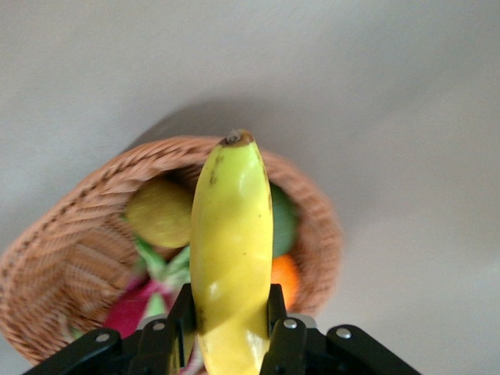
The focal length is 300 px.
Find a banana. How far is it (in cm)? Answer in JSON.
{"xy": [231, 215], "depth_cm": 12.0}
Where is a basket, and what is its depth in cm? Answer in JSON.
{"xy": [65, 271], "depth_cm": 30.6}
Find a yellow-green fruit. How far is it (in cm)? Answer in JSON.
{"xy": [158, 210], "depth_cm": 25.6}
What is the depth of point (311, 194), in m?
0.231
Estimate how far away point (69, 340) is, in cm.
31.1
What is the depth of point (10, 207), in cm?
30.7
